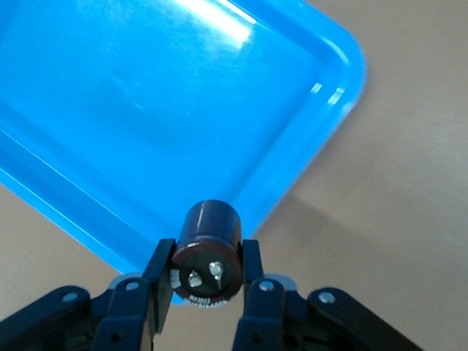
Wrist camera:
How far should the jaws open to grab the capacitor located at (205, 275)? roughly 27 millimetres
What depth does the camera see the capacitor located at (205, 275) at? 140 millimetres from the camera.
Need to know how long the capacitor located at (205, 275) is before moving on. Maybe 50 millimetres.
